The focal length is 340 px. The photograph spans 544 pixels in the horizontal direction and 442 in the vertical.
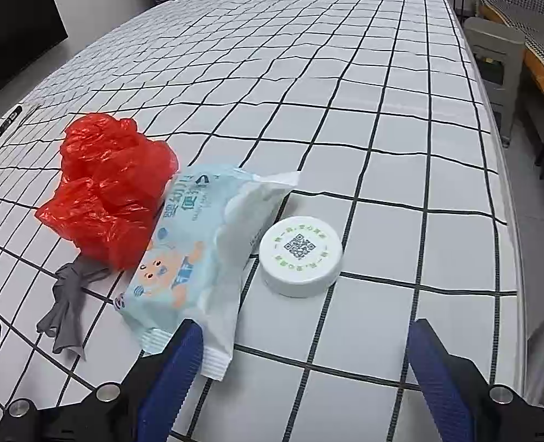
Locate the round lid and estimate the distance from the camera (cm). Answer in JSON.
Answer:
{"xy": [300, 256], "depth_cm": 15.0}

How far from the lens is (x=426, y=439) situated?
96 millimetres

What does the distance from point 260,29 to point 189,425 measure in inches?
18.65

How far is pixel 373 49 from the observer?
1.053 feet

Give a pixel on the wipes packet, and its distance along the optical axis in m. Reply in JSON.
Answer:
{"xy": [194, 256], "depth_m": 0.140}

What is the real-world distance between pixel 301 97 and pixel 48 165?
0.263 metres

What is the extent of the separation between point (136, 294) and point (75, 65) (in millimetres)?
700

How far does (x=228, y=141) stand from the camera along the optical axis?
0.779 feet

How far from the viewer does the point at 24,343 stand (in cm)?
15.7

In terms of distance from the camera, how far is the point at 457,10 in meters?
2.563

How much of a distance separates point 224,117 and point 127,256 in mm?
151

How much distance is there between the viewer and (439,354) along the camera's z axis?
8.4cm

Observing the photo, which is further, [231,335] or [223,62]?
[223,62]

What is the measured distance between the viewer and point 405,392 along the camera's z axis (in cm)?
11.1

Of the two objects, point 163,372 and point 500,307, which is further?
point 500,307

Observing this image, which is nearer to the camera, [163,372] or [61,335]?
[163,372]

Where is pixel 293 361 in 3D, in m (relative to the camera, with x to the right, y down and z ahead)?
(0.008, 0.058, 0.129)

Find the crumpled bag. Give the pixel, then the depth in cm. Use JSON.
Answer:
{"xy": [108, 191], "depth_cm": 14.6}

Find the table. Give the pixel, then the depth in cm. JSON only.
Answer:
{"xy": [412, 104], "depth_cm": 23.6}

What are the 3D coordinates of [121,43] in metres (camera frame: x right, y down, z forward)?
(-0.322, -0.375, 0.584)

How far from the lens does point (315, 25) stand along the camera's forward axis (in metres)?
0.402

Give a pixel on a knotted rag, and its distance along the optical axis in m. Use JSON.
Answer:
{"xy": [66, 305], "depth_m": 0.155}
